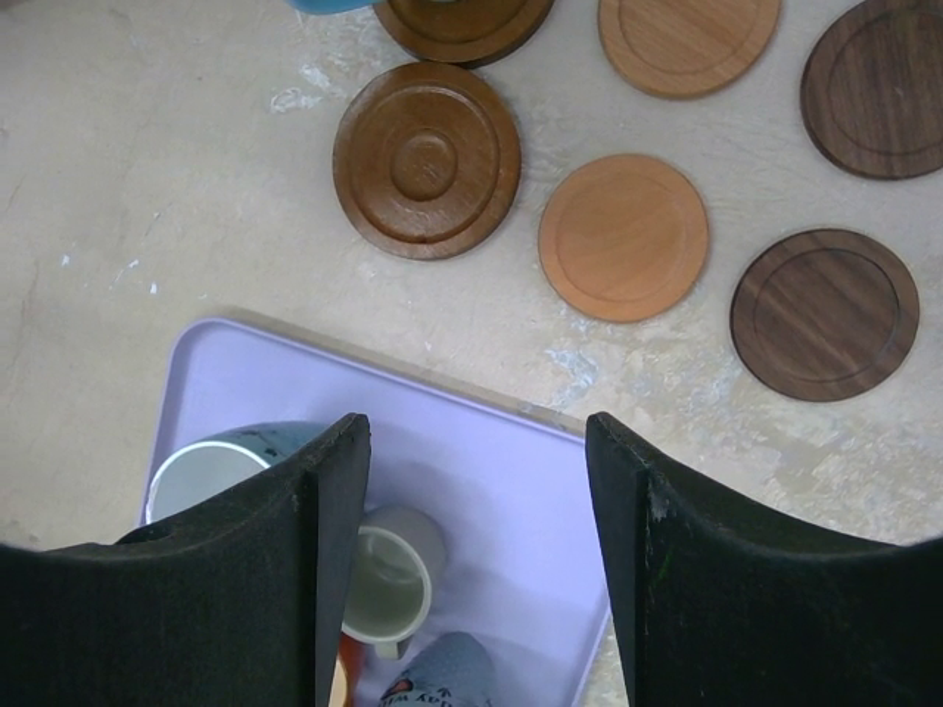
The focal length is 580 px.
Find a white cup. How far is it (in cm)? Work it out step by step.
Location: (404, 538)
Edges: (382, 657), (408, 508)
Size in the image = √((408 − 382)² + (657 − 508)²) = 151 px
True size ≈ 8.3 cm
Depth = focal length × true size / size in the image = 580 × 8.3 / 151 = 31.9 cm
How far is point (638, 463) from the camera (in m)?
0.106
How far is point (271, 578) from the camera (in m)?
0.080
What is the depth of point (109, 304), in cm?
39.0
